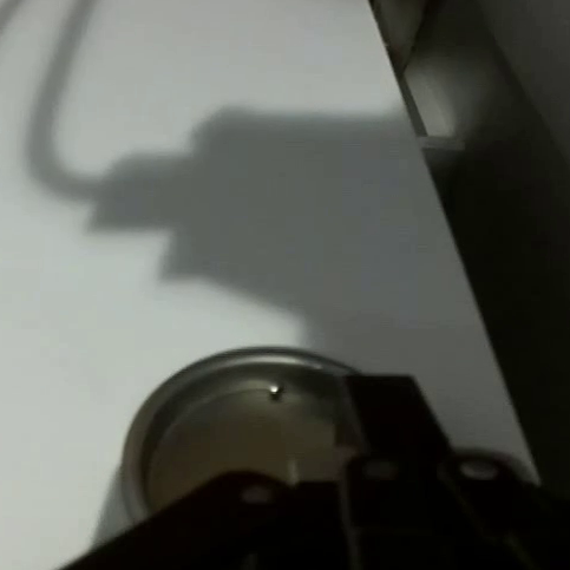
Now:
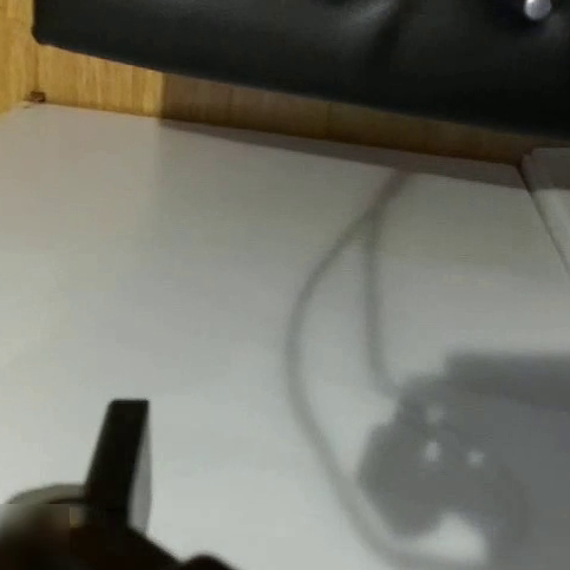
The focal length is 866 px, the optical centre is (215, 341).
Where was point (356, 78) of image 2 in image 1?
out of view
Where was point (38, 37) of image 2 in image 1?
out of view
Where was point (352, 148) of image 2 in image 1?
out of view
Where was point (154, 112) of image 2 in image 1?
out of view
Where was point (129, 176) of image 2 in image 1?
out of view
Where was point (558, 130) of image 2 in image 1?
out of view
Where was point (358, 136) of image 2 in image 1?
out of view
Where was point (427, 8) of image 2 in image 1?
out of view
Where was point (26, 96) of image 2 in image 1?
out of view
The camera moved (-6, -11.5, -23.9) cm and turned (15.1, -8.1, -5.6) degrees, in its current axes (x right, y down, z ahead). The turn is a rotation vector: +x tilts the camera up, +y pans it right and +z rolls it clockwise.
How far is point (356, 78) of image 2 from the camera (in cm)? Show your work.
In image 1: out of view, so can't triangulate
Depth by eye ≈ 69.4 cm
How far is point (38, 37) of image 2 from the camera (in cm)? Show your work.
In image 1: out of view, so can't triangulate
Depth by eye ≈ 71.8 cm
